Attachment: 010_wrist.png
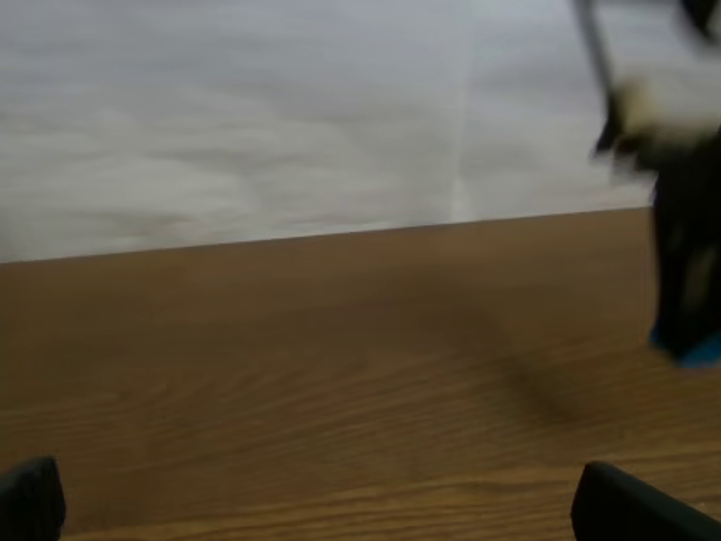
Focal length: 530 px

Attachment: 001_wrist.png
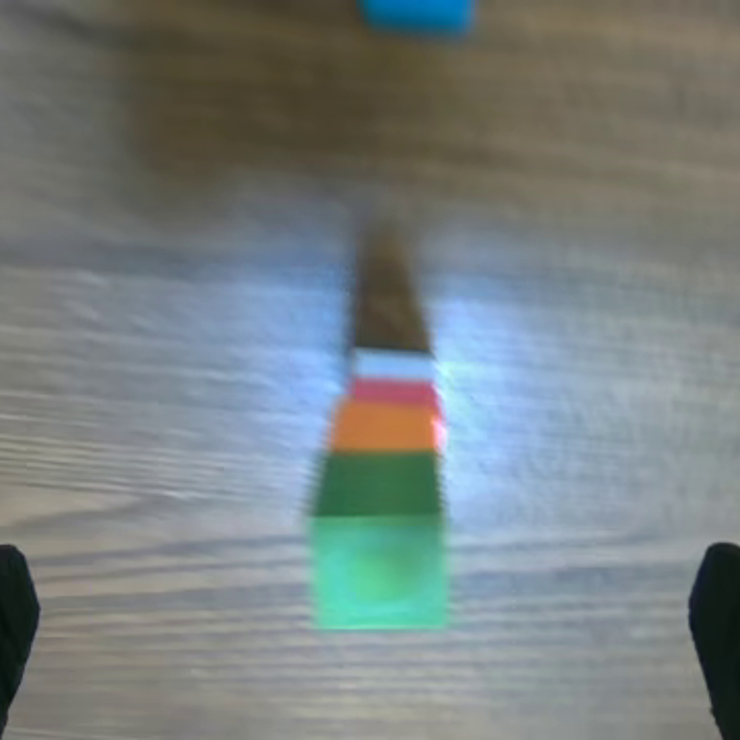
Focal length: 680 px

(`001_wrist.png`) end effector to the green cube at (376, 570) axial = 2 centimeters
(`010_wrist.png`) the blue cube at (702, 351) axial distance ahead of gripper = 17 centimeters
